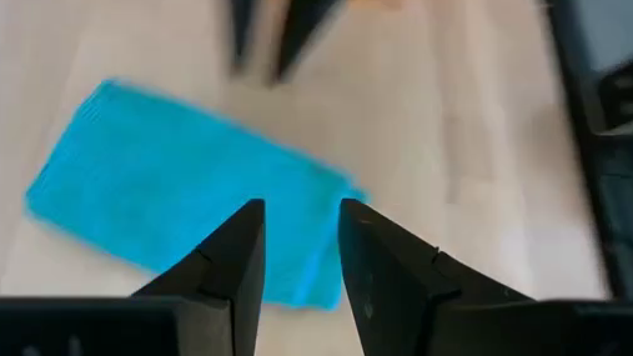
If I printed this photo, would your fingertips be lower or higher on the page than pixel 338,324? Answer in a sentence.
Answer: In the photo, the fingertips appear higher than pixel 338,324.
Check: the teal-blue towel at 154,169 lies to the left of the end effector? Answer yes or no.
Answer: Yes.
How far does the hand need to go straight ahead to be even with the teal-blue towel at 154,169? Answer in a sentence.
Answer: In the pointing direction, the distance still to close between the jaws and the teal-blue towel at 154,169 is 10.6 cm.
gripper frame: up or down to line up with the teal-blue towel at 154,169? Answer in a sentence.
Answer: For pointing at the teal-blue towel at 154,169, the required vertical shift in the gripper frame is down.
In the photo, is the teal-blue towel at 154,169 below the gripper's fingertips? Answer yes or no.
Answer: No.
